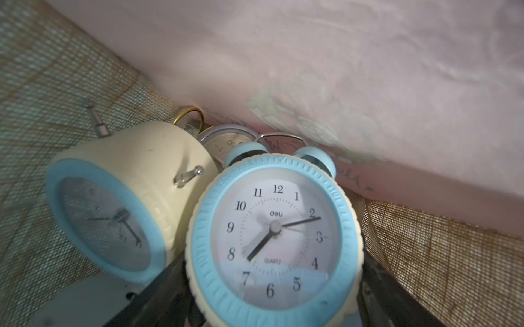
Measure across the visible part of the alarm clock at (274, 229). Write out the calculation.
Physical size ≈ 8.0 cm
Opposite edges: (188, 229), (360, 229)
Size in the image = 360 − 188 = 172 px
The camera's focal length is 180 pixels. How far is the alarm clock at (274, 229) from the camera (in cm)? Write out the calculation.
Distance = focal length × physical size ÷ size in the image = 180 × 8.0 ÷ 172 = 8.4 cm
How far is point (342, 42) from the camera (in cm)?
6.7
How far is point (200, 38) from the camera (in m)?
0.083
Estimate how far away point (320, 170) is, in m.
0.099
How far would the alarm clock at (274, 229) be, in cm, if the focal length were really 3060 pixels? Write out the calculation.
Distance = focal length × physical size ÷ size in the image = 3060 × 8.0 ÷ 172 = 142.3 cm
